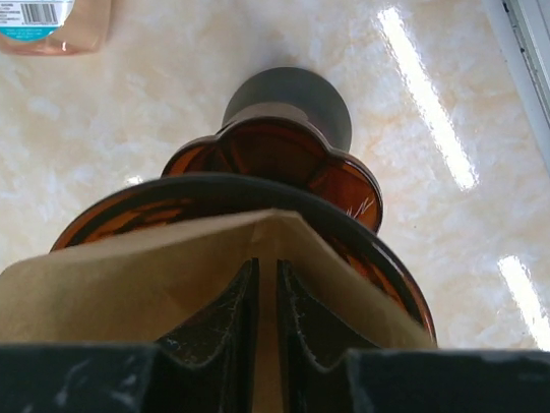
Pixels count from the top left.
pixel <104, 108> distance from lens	0.30 metres.
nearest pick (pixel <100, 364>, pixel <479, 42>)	Pixel <100, 364>.
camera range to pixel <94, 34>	0.25 metres.
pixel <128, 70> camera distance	0.28 metres.
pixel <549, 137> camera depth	0.27 metres.
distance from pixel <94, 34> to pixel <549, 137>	0.31 metres.
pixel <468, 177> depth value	0.29 metres.
